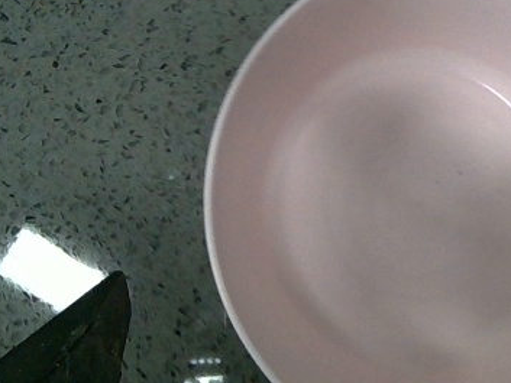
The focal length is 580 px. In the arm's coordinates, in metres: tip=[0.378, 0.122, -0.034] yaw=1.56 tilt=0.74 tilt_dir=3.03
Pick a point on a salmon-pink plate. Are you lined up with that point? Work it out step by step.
Salmon-pink plate: at (455, 140)
Going straight down, the gripper lands at: (315, 284)
Error right in the image ~ 0.042 m
Error up in the image ~ 0.042 m
Image right, in the arm's axes = (cos(yaw), sin(yaw)) = (cos(1.56), sin(1.56)) = (0.011, 1.000)
Image up, in the arm's axes = (-sin(yaw), cos(yaw)) = (-1.000, 0.011)
Move = error right * image right + error up * image up = 0.042 * (0.011, 1.000) + 0.042 * (-1.000, 0.011) = (-0.042, 0.042) m
New position = tip + move = (0.378, 0.122) + (-0.042, 0.042) = (0.336, 0.164) m
Distance to move = sqrt((-0.042)**2 + 0.042**2) = 0.059 m
Lined up (within 0.02 m)? 0.059 >= 0.02, so no
